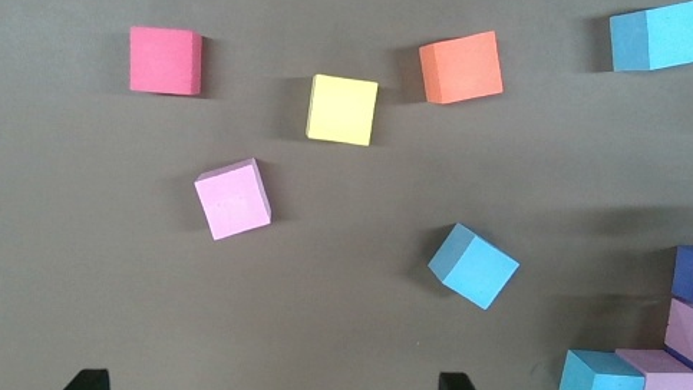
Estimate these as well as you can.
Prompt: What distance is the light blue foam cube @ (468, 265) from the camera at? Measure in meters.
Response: Maybe 0.582 meters.

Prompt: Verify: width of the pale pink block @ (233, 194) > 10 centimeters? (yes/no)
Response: no

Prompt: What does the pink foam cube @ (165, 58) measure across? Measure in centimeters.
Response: I'd say 6.4 centimeters.

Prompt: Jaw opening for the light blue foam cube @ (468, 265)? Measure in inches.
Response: Around 3.0 inches across.

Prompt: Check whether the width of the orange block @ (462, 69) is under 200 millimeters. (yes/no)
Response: yes

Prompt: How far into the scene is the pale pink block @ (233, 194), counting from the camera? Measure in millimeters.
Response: The pale pink block @ (233, 194) sits about 554 millimeters away.

